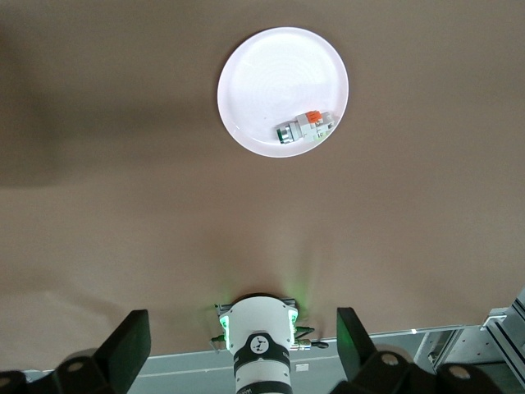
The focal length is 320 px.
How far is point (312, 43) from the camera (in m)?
0.417
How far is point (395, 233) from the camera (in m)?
0.651
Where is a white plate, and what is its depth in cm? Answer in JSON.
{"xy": [285, 73], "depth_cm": 43.9}
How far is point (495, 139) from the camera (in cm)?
53.3
